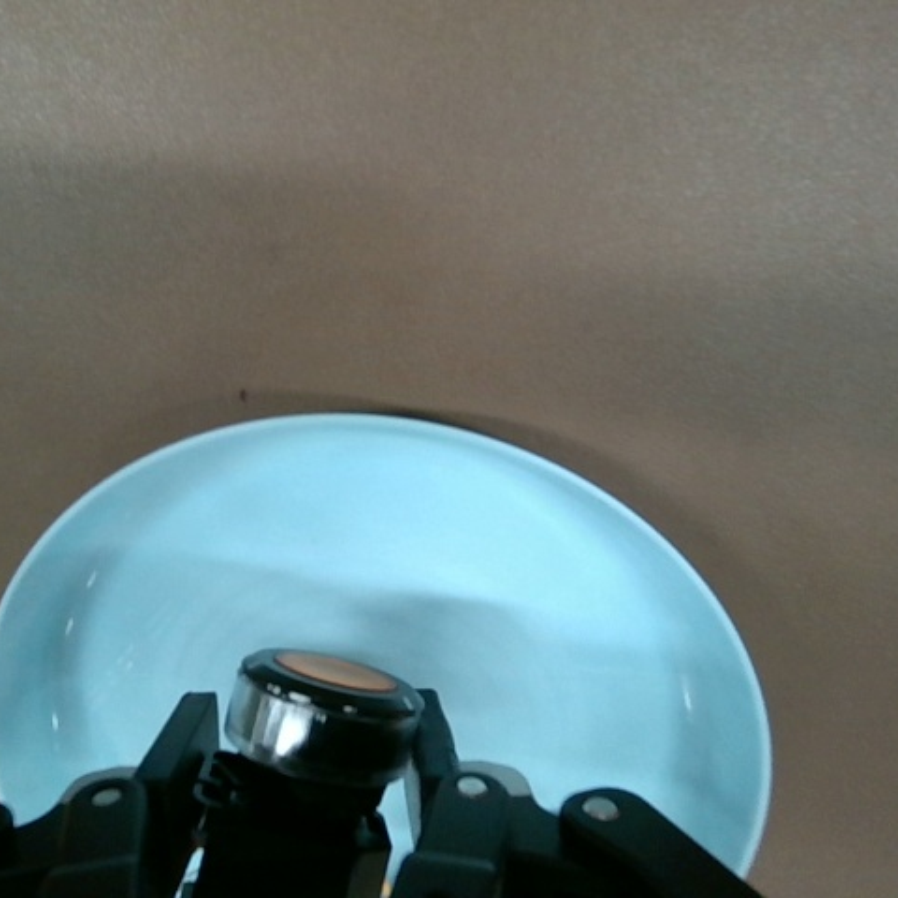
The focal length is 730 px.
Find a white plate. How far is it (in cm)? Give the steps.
Pixel: (421, 550)
Edge pixels: (2, 603), (747, 657)
Apparent span = √((747 − 2)² + (657 − 603)²) = 747 px
True span ≈ 16.4 cm
Distance from the camera = focal length × true span / apparent span = 730 × 16.4 / 747 = 16.0 cm
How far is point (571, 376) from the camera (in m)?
0.15
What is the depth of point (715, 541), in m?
0.16
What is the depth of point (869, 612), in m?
0.16
